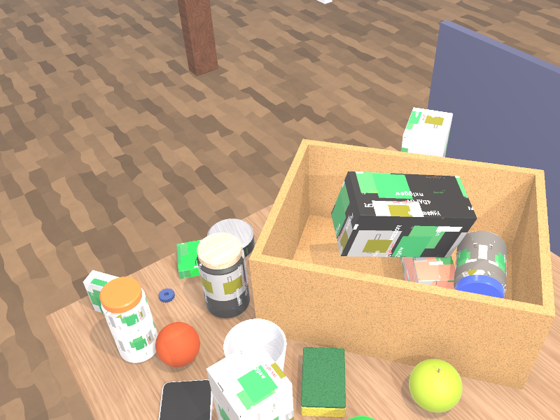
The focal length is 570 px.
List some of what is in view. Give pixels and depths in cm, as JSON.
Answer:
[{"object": "box", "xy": [401, 215], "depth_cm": 79.5}, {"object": "jar", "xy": [481, 264], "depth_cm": 80.3}]

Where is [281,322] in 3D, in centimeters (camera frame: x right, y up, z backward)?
(0.3, -17.3, -87.4)

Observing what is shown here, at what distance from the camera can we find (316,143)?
996mm

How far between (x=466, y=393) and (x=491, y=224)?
318mm

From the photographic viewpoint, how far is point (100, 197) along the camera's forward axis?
88.63 inches

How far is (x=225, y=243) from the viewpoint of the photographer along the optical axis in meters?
0.874

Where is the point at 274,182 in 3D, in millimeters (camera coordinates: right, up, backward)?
(-24, 110, -2270)

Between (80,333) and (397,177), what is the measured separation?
22.18 inches

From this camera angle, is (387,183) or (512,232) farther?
(512,232)

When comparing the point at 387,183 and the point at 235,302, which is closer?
the point at 387,183

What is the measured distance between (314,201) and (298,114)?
5.276 feet

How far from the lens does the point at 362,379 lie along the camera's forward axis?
0.840m

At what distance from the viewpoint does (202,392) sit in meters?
0.827

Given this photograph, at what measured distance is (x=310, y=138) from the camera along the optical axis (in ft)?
8.154

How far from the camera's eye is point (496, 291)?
2.586 feet

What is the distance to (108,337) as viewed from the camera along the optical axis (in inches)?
36.07

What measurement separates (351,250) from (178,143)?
5.835 ft

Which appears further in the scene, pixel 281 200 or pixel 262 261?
pixel 281 200
